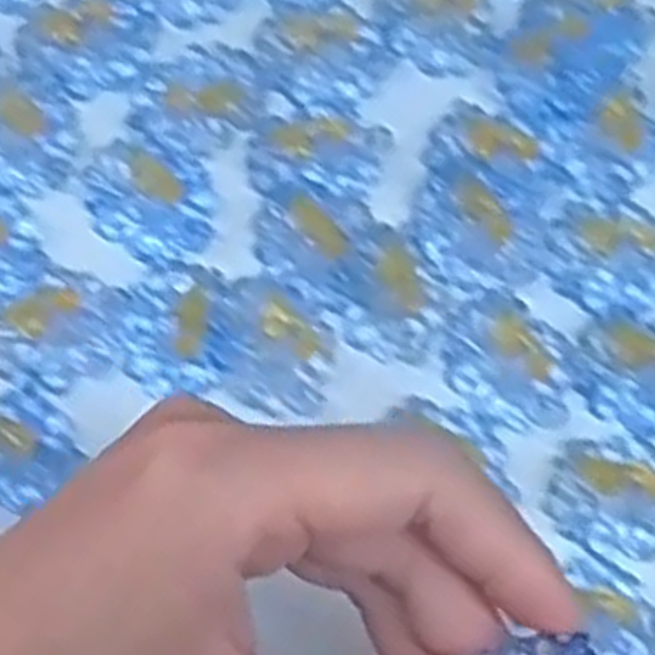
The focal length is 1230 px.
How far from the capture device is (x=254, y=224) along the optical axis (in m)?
0.336

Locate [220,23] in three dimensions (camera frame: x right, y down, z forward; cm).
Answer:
(-3.0, -8.7, 35.3)

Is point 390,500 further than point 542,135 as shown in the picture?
No

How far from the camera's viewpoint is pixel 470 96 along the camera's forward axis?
0.346 meters

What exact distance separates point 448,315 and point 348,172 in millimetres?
49

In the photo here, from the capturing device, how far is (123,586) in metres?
0.186

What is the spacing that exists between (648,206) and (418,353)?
0.251 ft

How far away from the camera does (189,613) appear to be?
0.621 ft

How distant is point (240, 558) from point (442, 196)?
168 mm

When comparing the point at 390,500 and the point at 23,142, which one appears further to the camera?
the point at 23,142

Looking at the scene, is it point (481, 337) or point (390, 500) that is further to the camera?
point (481, 337)

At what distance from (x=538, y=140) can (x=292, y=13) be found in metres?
0.078

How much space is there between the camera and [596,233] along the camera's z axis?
0.335m

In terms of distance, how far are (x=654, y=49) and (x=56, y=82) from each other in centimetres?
16.9

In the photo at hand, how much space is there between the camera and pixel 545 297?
0.332 m

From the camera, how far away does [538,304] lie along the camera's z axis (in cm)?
33.1

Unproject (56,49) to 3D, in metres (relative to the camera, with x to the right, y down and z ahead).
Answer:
(-0.075, -0.077, 0.345)

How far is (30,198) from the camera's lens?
1.101 ft

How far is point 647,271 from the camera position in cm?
33.4

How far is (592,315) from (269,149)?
99mm

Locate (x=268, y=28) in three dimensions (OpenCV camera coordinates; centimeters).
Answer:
(-1.7, -8.4, 34.8)
